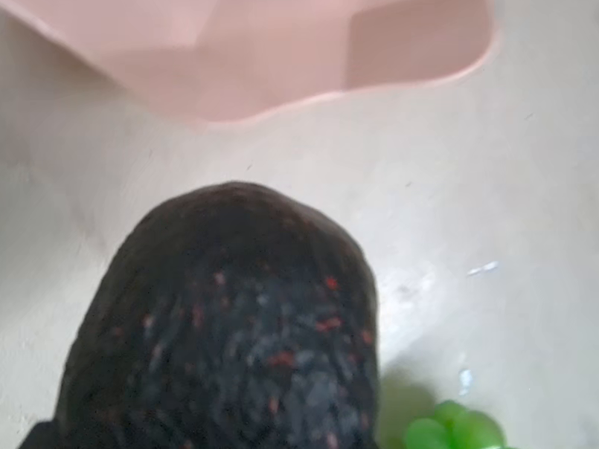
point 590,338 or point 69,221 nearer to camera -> Point 69,221
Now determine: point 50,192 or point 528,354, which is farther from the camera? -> Point 528,354
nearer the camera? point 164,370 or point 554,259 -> Point 164,370
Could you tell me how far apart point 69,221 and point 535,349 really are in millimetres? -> Roughly 226 millimetres
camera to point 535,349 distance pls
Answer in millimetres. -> Roughly 277 millimetres
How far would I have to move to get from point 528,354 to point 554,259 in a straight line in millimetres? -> Roughly 45 millimetres
